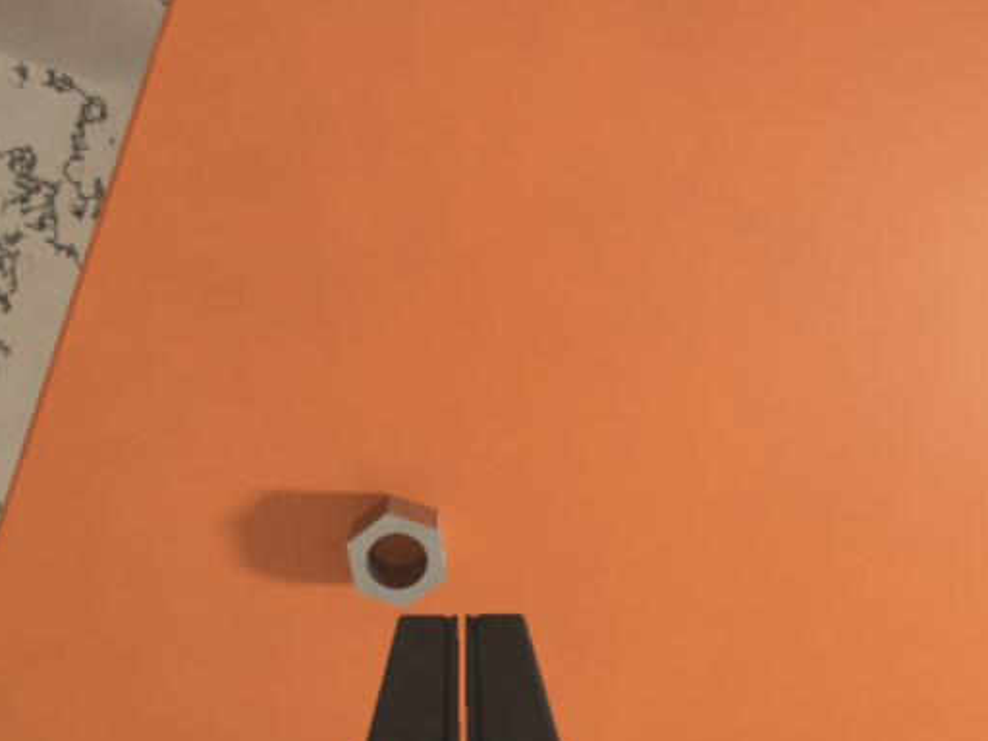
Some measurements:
**Gripper aimed at the nut near x=388, y=576, within 4cm?**
yes

**Which way is point x=896, y=292 from the fingertips, left or right, and how far? A rough figure will do.**
right by 9cm

**How far ahead of the fingertips, along the approach axis, is point x=896, y=292? A rough figure will do.**
6cm

**what is distance of the nut near x=388, y=576 to the camera
A rough figure will do.**
17cm

**Is the gripper pointing at point x=714, y=539 tightly enough, meaning within 4cm?**
no

**For the gripper to line up with point x=896, y=292, what vertical move in the tool frame is needed? A rough figure will do.**
up by 5cm

